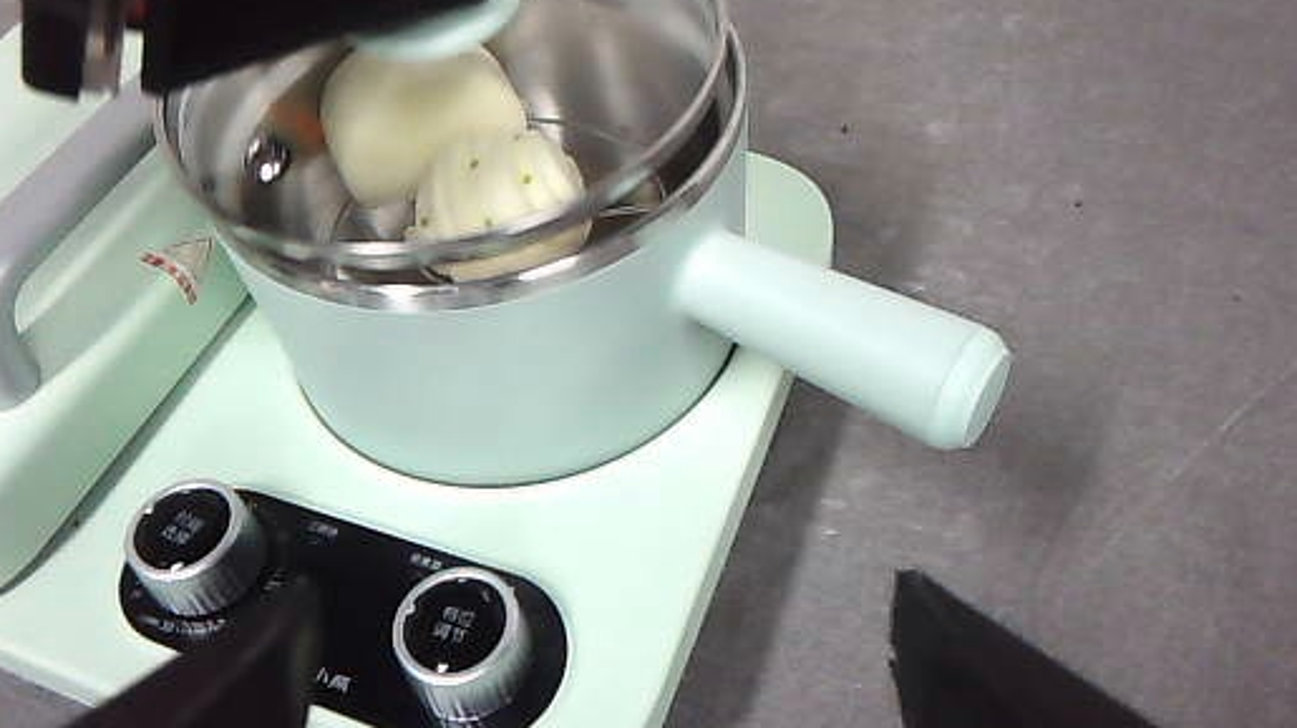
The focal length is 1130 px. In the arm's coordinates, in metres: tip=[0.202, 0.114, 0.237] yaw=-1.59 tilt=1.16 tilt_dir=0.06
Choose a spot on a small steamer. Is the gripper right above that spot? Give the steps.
Small steamer: at (507, 374)
Spot straight below the gripper: below the image
Gap right in the image ≈ -0.043 m
Gap up in the image ≈ 0.139 m
Image right, in the arm's axes = (cos(yaw), sin(yaw)) = (cos(-1.59), sin(-1.59)) = (-0.019, -1.000)
Image up, in the arm's axes = (-sin(yaw), cos(yaw)) = (1.000, -0.019)
Move = gap right × image right + gap up × image up = -0.043 × (-0.019, -1.000) + 0.139 × (1.000, -0.019) = (0.140, 0.040) m
Goal = tip + move = (0.202, 0.114) + (0.140, 0.040) = (0.342, 0.154) m
Distance to move = √(0.140² + 0.040²) = 0.146 m
Lined up (within 0.02 m)? 0.146 ≥ 0.02, so no
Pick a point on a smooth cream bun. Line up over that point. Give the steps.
Smooth cream bun: at (391, 119)
Spot straight below the gripper: below the image
Gap right in the image ≈ -0.079 m
Gap up in the image ≈ 0.231 m
Image right, in the arm's axes = (cos(yaw), sin(yaw)) = (cos(-1.59), sin(-1.59)) = (-0.019, -1.000)
Image up, in the arm's axes = (-sin(yaw), cos(yaw)) = (1.000, -0.019)
Move = gap right × image right + gap up × image up = -0.079 × (-0.019, -1.000) + 0.231 × (1.000, -0.019) = (0.233, 0.075) m
Goal = tip + move = (0.202, 0.114) + (0.233, 0.075) = (0.435, 0.189) m
Distance to move = √(0.233² + 0.075²) = 0.245 m
Lined up already (within 0.02 m)? 0.245 ≥ 0.02, so no
